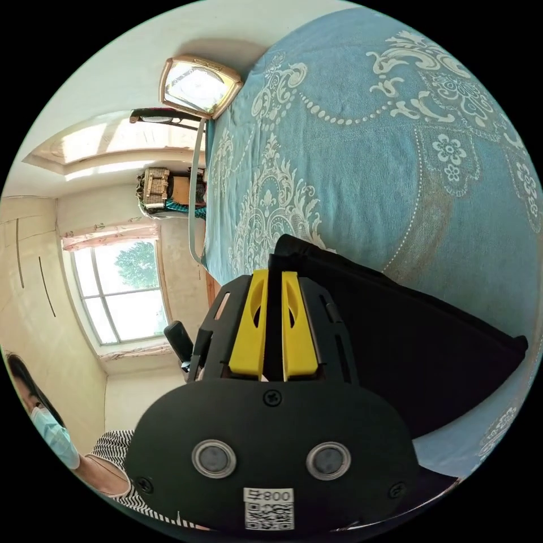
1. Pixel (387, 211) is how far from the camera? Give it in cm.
The depth is 17.7 cm.
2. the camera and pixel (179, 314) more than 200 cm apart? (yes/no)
yes
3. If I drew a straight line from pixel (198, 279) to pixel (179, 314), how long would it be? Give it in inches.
That's roughly 41.4 in.
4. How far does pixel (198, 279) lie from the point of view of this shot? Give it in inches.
Pixel (198, 279) sits about 140.0 in away.
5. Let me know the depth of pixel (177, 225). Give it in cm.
Depth: 287.7 cm.
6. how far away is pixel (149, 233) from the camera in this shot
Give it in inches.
101.3 in from the camera.
